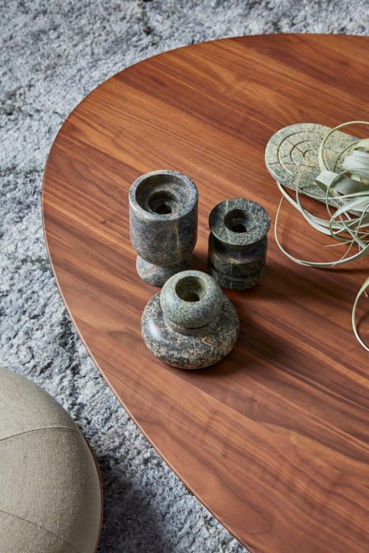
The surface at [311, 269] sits 117 centimeters from the camera.
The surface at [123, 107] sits 132 centimeters from the camera.
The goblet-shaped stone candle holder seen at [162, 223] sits 104 centimeters from the camera.
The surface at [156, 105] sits 132 centimeters from the camera.
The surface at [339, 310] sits 113 centimeters from the camera.
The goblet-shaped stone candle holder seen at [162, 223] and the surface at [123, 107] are 33 centimeters apart.
